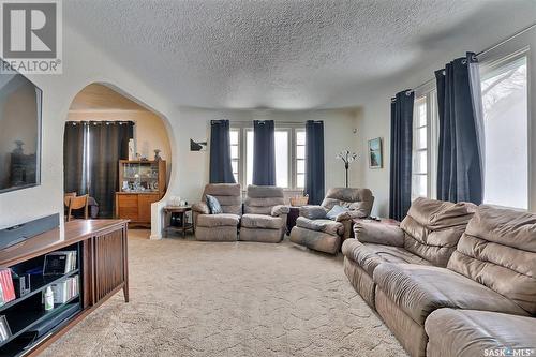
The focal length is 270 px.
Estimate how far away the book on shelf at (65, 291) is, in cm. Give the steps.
Endpoints: (65, 277), (65, 303)
Physical span ≈ 17.1 cm
Span in pixels = 303 − 277 = 26 px
Depth = focal length × physical span ÷ span in pixels = 270 × 17.1 ÷ 26 = 177.6 cm
